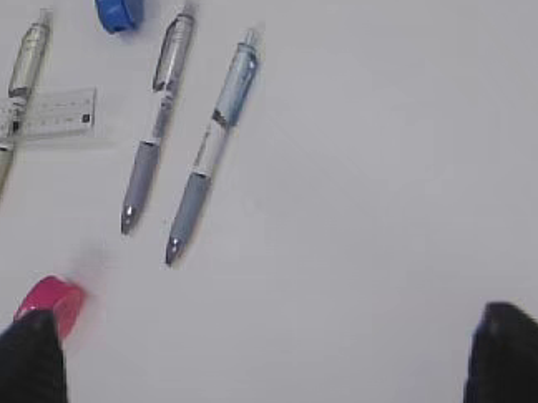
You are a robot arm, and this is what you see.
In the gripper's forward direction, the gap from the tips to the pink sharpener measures 0.287 m.
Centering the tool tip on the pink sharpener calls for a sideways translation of 0.112 m to the left.
